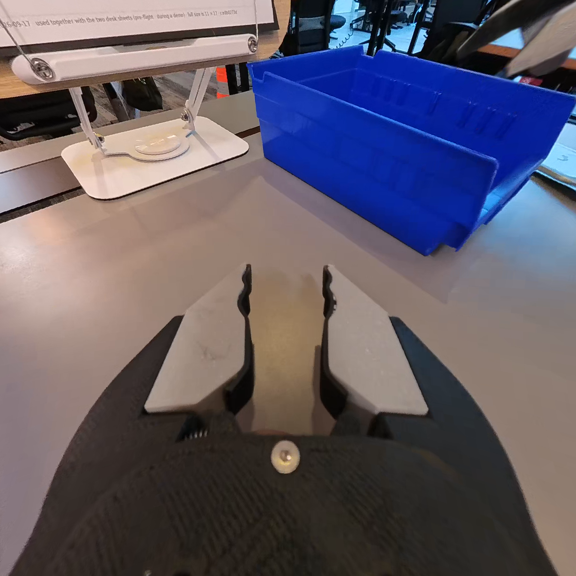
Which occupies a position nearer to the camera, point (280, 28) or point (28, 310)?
point (28, 310)

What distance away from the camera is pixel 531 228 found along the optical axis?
27.9 cm

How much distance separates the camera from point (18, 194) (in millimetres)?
283

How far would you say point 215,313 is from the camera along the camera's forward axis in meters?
0.09

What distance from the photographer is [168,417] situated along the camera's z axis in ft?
0.20

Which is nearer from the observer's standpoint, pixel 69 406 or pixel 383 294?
pixel 69 406

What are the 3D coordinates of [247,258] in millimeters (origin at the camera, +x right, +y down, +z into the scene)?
(-40, -29, 238)

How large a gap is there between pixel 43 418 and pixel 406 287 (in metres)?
0.28

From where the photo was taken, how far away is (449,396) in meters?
0.07

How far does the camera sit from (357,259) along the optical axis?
242mm

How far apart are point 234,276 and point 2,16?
24.3 cm

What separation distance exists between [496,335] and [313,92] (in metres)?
0.27

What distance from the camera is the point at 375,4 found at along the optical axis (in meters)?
3.07

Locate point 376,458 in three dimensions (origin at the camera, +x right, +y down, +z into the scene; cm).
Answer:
(1.8, 3.5, 4.9)

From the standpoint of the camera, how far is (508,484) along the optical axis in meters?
0.05

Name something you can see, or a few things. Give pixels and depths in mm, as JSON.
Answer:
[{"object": "white stand", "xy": [156, 156], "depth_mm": 332}, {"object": "grey table", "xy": [124, 280], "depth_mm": 216}, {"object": "bin", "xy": [374, 149], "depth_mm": 219}]

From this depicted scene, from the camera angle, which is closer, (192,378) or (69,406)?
(192,378)

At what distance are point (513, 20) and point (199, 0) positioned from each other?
0.26 meters
